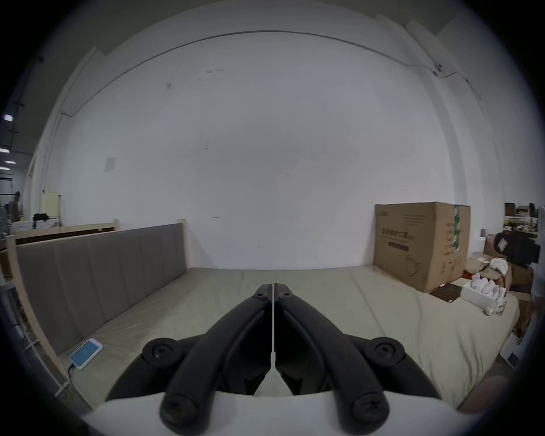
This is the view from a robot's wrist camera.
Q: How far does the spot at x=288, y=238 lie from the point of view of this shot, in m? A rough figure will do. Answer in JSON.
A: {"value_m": 1.15}
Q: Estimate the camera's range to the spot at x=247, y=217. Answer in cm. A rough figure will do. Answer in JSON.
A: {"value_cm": 115}
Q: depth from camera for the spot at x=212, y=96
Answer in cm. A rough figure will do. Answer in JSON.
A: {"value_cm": 109}
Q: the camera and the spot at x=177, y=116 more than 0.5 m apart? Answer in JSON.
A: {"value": true}
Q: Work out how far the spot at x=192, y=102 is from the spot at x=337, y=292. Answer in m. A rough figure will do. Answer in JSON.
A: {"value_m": 1.82}
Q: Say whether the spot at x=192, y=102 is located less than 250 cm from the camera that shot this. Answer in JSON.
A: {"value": true}
